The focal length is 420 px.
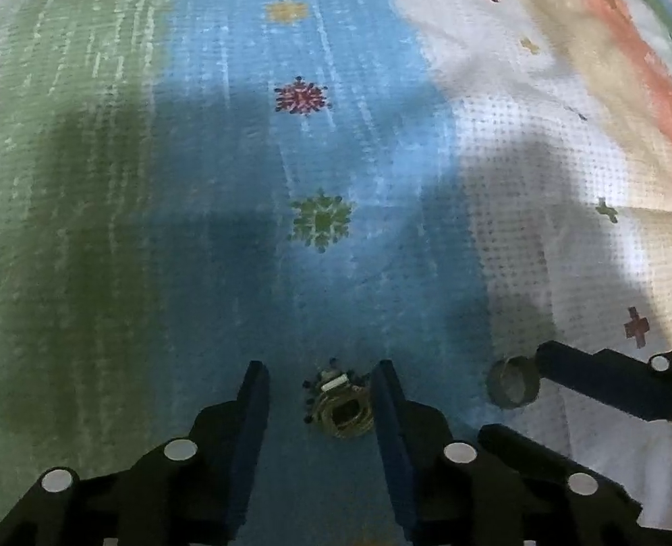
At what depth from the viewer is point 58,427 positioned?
0.10 meters

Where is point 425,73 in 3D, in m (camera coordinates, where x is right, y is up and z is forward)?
(0.041, 0.089, 0.168)

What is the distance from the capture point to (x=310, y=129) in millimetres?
147

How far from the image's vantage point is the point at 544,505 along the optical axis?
0.212ft

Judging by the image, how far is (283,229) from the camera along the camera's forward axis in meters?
0.13

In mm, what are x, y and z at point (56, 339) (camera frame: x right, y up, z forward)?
(-85, -20, 105)

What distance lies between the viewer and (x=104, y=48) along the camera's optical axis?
140 mm

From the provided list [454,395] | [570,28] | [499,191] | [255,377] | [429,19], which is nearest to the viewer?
[255,377]

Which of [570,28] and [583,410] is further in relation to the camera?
[570,28]

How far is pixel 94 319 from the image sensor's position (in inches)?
4.36

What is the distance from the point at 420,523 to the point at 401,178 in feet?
0.38

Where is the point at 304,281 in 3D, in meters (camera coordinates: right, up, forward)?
(-0.010, -0.003, 0.131)

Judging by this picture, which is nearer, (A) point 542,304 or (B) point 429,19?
(A) point 542,304

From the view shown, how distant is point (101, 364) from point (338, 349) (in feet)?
0.24

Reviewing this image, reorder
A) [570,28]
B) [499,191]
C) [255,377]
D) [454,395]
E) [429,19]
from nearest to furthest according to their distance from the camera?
[255,377] → [454,395] → [499,191] → [429,19] → [570,28]

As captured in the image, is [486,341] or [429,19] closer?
[486,341]

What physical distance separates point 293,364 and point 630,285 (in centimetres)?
15.8

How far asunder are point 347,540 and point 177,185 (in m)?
0.13

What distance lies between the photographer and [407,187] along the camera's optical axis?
0.483 ft

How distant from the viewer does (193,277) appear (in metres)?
0.12

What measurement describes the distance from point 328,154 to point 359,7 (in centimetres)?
9.7

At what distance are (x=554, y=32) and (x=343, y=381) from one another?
10.07 inches

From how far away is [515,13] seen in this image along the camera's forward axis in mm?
211
